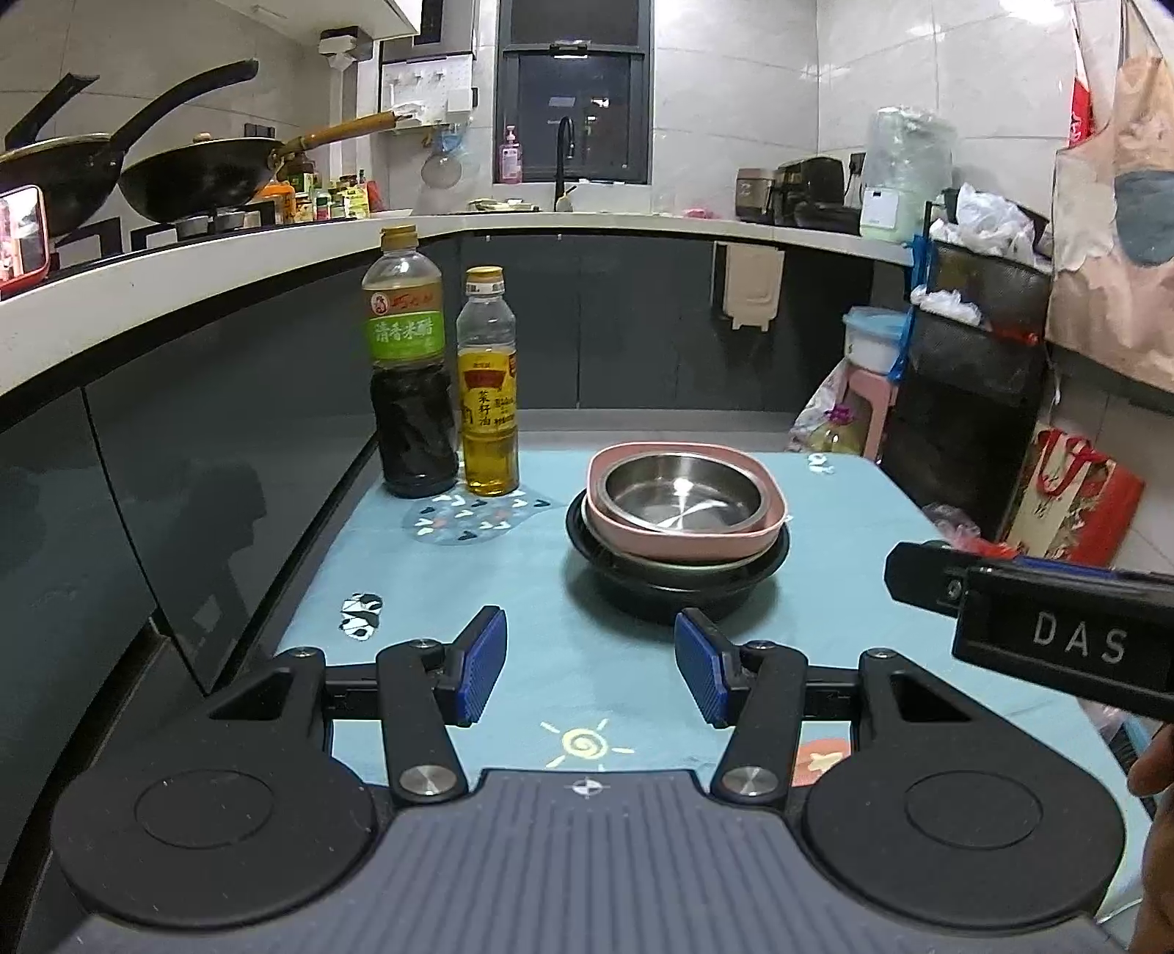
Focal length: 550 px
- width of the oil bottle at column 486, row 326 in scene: 5.4 centimeters
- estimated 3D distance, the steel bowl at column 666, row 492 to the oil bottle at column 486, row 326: 21.7 centimeters
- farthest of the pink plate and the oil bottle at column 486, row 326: the oil bottle
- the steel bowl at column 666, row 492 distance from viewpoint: 44.2 centimeters
